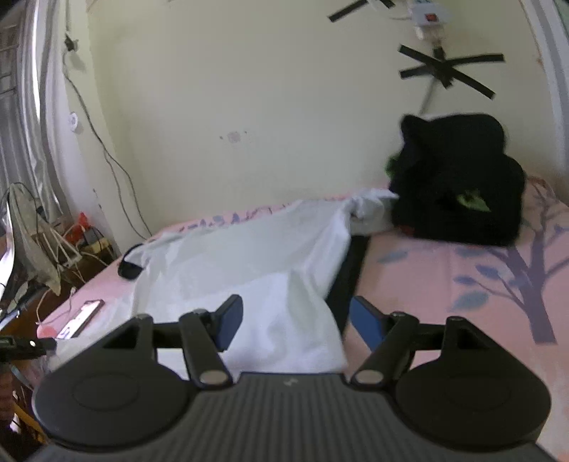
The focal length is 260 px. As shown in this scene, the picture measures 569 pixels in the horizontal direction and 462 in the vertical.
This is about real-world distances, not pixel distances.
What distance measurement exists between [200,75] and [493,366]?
75.2cm

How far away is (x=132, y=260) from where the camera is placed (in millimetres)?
550

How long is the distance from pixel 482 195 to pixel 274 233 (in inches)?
14.51

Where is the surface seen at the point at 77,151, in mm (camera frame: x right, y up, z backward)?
(-820, 335, -723)

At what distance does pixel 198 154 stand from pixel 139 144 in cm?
27.8

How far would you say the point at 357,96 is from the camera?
0.47 m

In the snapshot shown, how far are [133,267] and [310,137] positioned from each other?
50.9 centimetres

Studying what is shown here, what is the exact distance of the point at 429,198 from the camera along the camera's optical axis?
12.82 inches

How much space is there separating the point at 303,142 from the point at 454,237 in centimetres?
38.8

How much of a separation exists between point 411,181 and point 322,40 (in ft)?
1.17

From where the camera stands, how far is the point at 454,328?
0.243 ft

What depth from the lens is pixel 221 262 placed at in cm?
45.0

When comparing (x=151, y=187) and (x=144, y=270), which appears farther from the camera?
(x=151, y=187)

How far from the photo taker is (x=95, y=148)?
2.466 feet

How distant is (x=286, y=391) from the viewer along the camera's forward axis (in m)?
0.05

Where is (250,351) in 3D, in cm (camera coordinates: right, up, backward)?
(-3.9, -10.7, -23.3)

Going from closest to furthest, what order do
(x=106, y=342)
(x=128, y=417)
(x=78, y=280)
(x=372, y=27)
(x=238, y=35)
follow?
1. (x=128, y=417)
2. (x=106, y=342)
3. (x=372, y=27)
4. (x=238, y=35)
5. (x=78, y=280)

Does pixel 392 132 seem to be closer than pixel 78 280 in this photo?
Yes

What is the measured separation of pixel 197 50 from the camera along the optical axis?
0.53m

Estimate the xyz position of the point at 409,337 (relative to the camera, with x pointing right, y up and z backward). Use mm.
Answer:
(38, -32, -75)

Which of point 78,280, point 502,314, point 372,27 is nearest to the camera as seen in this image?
point 502,314

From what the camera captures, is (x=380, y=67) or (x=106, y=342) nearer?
(x=106, y=342)

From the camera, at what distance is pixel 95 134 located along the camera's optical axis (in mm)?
743
